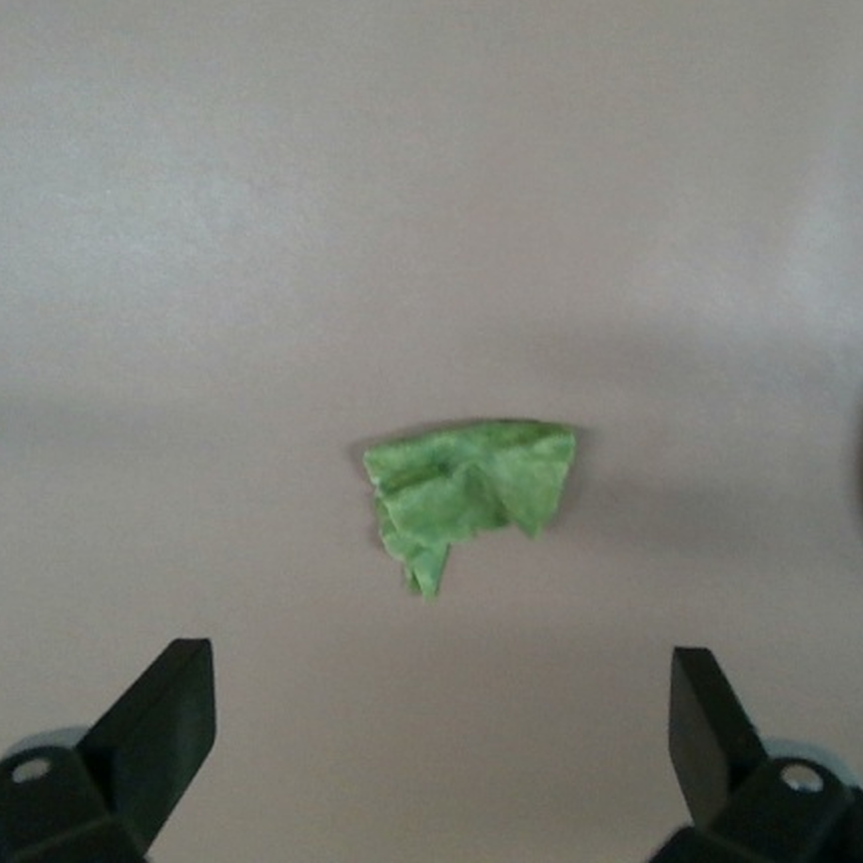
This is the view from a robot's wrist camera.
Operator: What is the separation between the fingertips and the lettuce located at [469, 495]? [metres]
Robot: 0.253 m
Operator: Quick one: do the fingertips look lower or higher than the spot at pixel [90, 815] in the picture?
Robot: higher
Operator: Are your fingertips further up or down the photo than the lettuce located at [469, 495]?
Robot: down
